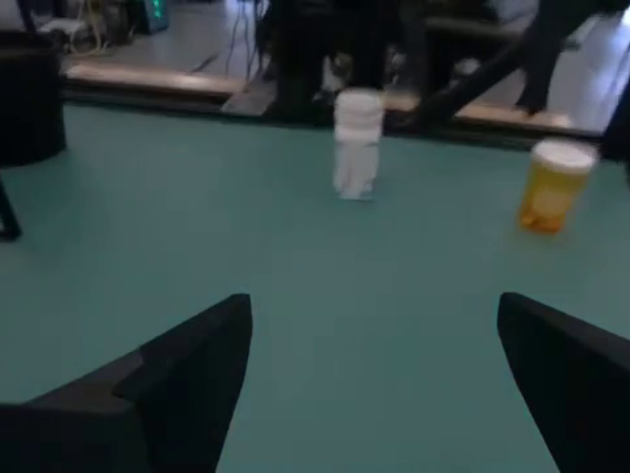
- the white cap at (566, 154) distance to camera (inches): 12.5
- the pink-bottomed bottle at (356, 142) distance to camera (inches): 13.4
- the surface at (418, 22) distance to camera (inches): 30.9
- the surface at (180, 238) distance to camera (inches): 12.9
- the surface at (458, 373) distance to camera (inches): 9.2
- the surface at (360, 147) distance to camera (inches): 13.5
